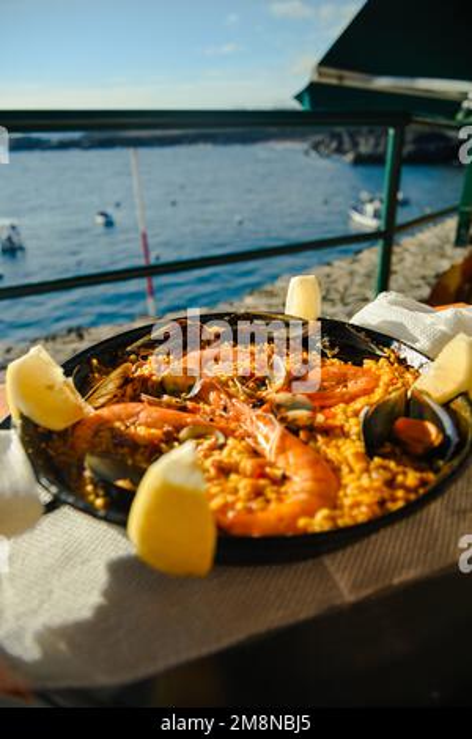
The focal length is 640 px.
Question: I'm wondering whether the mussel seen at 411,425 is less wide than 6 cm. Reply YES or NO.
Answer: YES

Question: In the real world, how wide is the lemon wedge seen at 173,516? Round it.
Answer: 4 cm

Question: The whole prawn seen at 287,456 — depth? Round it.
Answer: 40 cm

